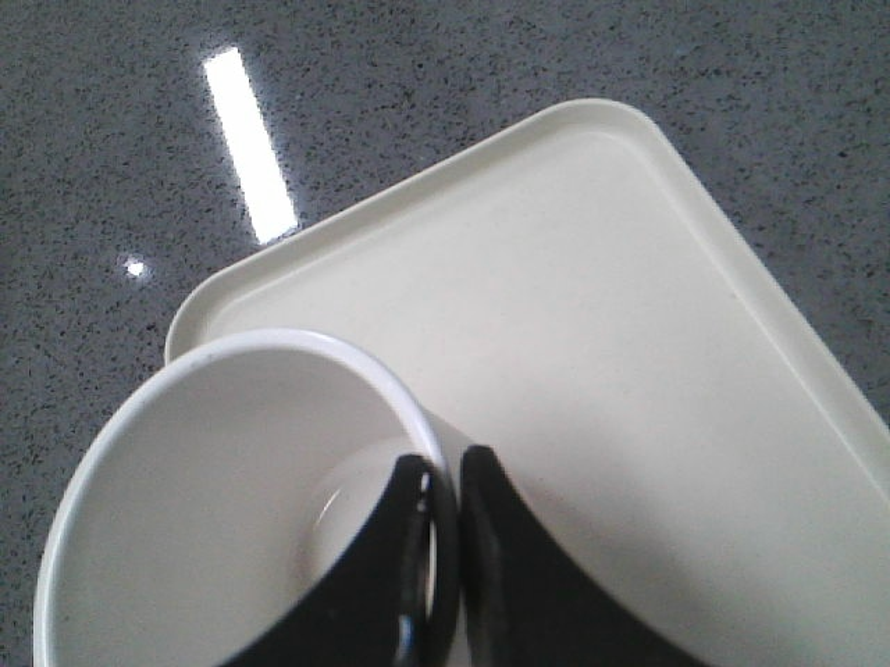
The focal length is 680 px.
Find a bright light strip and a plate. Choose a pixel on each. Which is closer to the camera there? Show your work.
Bright light strip: pixel (252, 139), depth: about 34.2 cm
Plate: pixel (626, 349), depth: about 25.0 cm
Depths: 25.0 < 34.2
Closer to the camera: plate
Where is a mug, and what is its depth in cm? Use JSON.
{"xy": [210, 487], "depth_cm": 16.5}
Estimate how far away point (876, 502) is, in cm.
21.0
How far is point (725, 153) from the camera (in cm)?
27.3
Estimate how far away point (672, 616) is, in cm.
21.2
